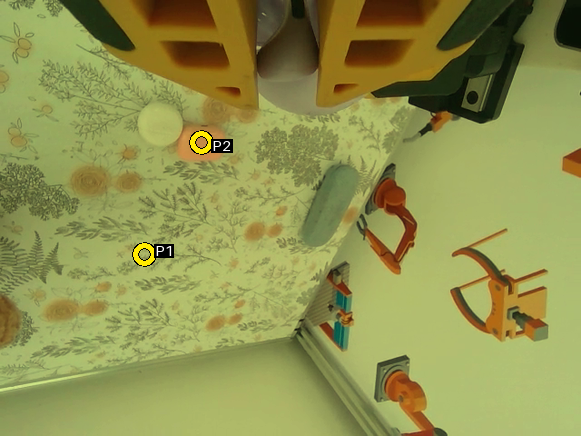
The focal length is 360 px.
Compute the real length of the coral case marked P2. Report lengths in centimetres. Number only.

5.9

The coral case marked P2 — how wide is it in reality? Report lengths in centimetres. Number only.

4.2

